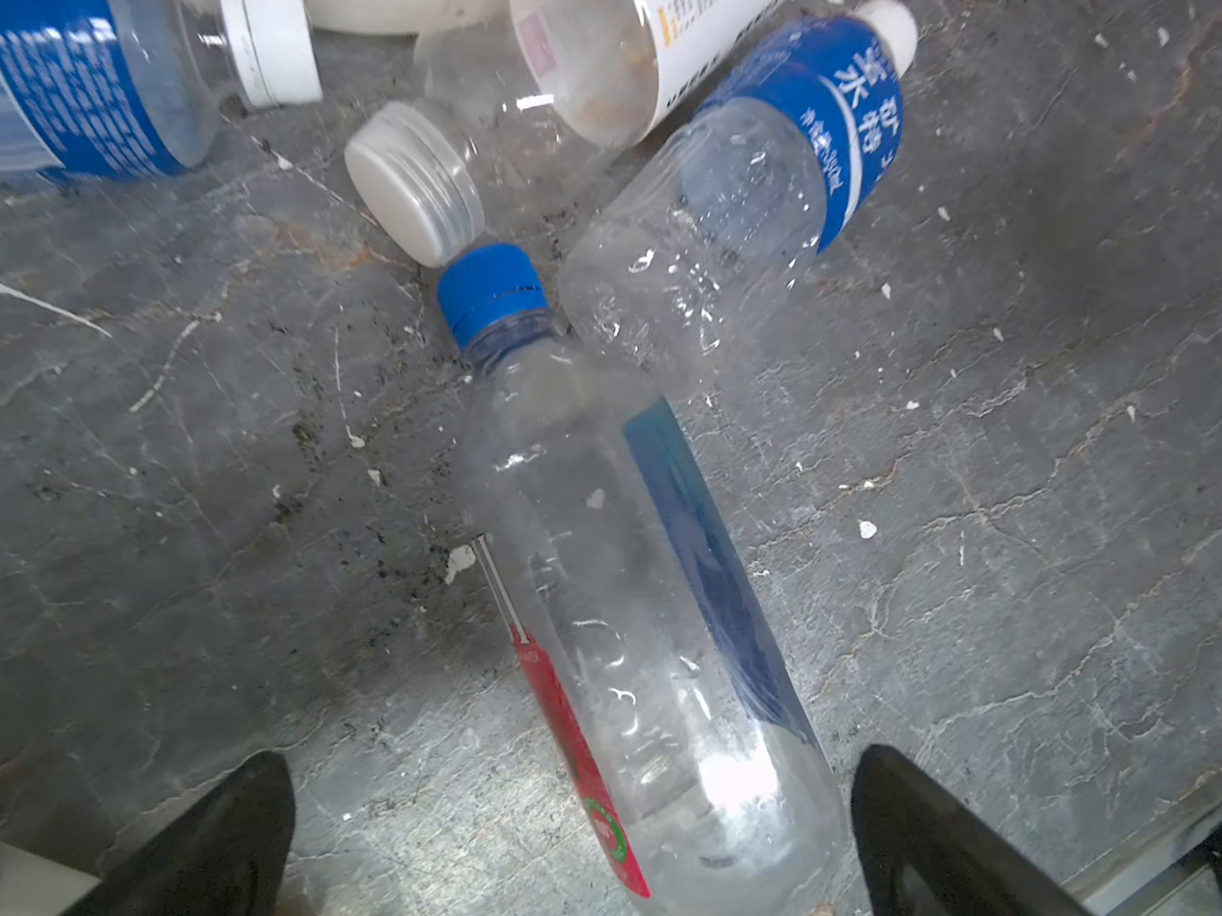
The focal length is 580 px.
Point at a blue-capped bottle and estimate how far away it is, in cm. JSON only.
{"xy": [647, 647], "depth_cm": 14.0}
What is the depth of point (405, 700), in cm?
18.5
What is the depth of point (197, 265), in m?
0.19
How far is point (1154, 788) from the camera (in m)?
0.24
